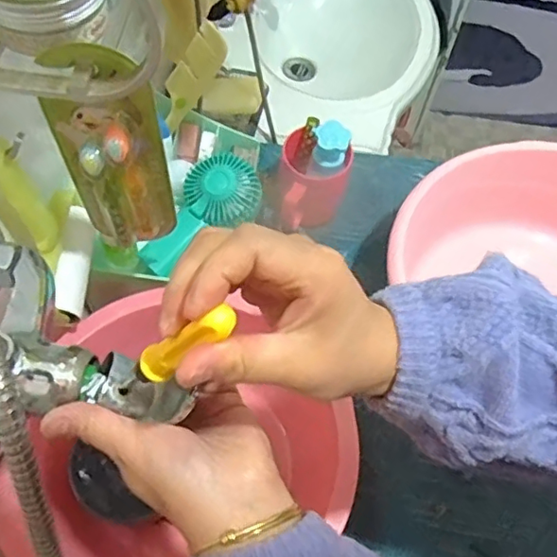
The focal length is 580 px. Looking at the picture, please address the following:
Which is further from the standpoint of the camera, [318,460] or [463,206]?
[463,206]

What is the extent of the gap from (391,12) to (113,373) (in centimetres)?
93.8

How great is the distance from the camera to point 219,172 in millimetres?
564

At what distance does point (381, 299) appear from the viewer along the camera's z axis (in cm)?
30.4

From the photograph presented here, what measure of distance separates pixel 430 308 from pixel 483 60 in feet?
6.805

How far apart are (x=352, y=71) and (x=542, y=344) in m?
0.923

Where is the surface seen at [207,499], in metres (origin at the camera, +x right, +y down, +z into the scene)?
(-0.035, 0.108, 0.285)

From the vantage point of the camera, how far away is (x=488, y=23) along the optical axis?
2.191 meters

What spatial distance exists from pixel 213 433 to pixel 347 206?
0.474 m

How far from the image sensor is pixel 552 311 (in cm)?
28.9

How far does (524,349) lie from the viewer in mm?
287

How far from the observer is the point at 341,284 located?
25.5cm

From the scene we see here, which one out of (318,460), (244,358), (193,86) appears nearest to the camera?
(244,358)

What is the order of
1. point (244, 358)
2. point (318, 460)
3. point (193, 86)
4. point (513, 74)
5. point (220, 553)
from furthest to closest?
point (513, 74)
point (193, 86)
point (318, 460)
point (220, 553)
point (244, 358)

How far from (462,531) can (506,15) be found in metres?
2.161

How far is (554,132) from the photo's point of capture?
6.122 ft

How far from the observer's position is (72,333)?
512mm

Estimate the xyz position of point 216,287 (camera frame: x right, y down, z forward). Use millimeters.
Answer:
(-25, 3, 234)

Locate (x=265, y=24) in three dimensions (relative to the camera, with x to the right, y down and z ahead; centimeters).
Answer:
(-2.4, -46.7, 106.7)

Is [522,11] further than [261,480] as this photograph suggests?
Yes

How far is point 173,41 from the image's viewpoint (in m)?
0.749

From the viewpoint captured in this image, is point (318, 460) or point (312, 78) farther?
point (312, 78)

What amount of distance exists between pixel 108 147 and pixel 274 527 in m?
0.242
